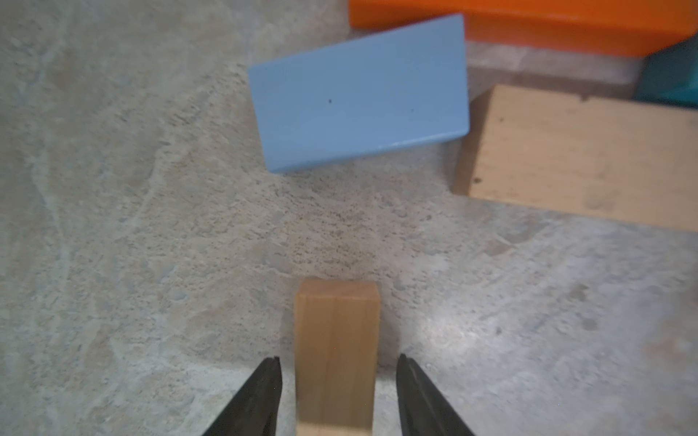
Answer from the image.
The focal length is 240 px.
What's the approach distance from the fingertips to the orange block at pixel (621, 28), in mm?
14
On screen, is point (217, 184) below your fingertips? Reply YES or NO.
NO.
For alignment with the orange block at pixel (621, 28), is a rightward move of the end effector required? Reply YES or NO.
YES.
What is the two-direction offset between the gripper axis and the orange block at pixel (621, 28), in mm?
right: 71, up: 103
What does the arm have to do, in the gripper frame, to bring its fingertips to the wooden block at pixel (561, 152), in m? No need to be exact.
right: 0.06, up: 0.08, forward: 0.01
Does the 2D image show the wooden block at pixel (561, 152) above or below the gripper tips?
Above.
